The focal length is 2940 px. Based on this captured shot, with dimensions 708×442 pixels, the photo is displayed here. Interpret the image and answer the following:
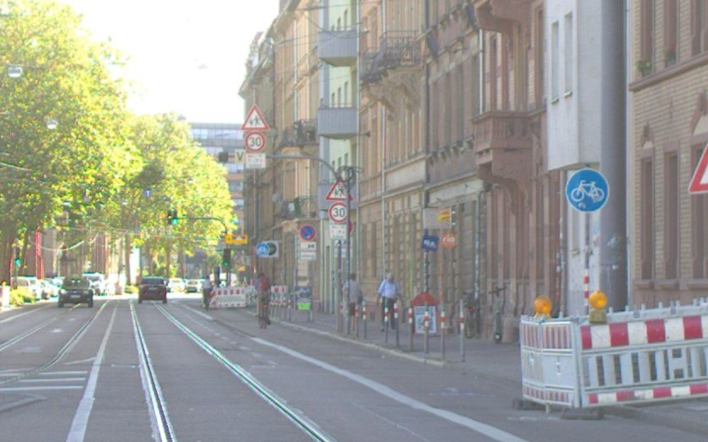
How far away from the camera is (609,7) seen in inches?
2026

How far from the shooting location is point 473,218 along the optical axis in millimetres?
75628

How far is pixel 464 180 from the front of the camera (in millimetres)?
79645

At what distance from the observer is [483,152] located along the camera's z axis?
75.6 m

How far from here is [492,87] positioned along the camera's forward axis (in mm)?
74117

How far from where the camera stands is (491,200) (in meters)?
75.6

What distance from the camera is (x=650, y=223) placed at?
46.9 m

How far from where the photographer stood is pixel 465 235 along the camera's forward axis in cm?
7704

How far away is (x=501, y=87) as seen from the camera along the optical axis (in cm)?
7246
